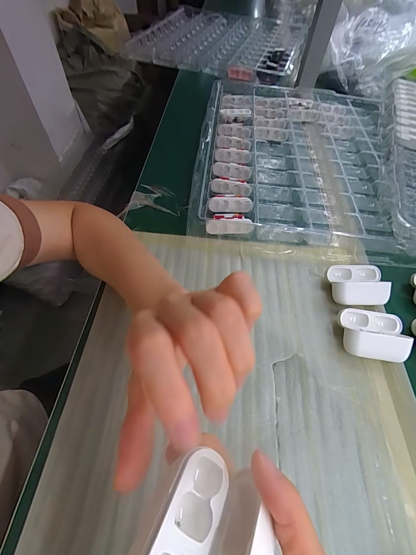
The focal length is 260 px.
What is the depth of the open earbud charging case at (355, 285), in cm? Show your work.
Opposite edges: (329, 283), (391, 283)
Real size ≈ 7.3 cm
Apparent size = 391 - 329 = 62 px
Depth = focal length × real size / apparent size = 260 × 7.3 / 62 = 30.6 cm
